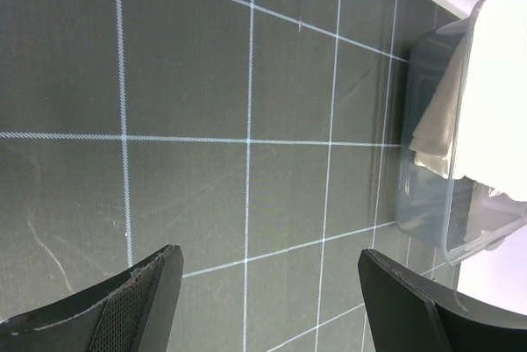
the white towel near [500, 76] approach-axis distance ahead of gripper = 12.2in.
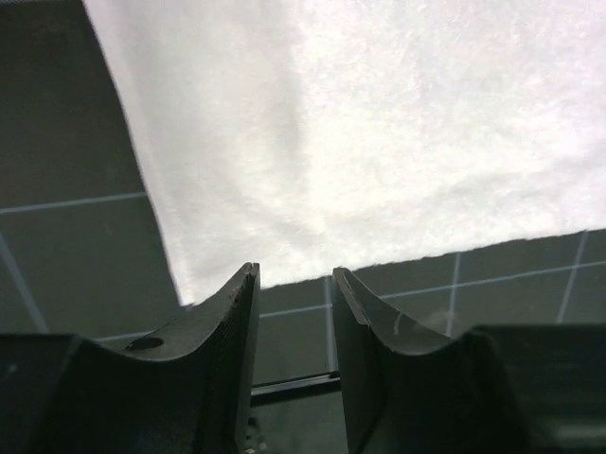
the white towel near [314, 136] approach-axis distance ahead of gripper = 3.9in.
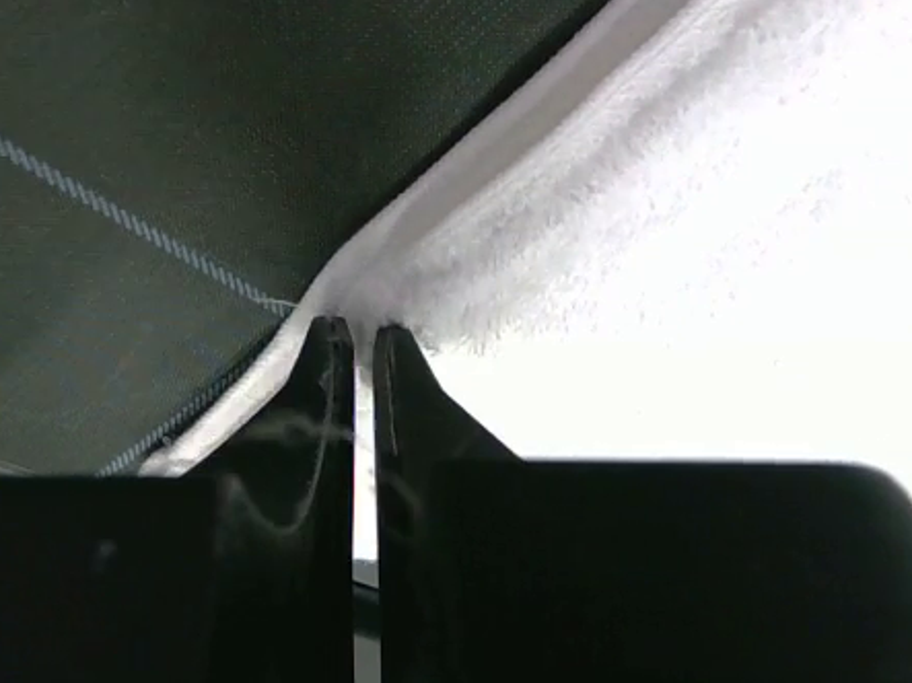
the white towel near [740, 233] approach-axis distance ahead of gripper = 0.7in.
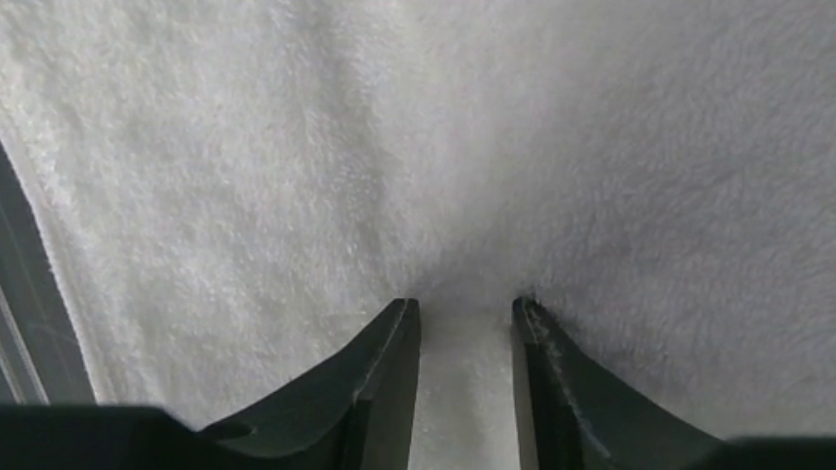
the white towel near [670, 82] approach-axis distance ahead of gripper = 0.6in.
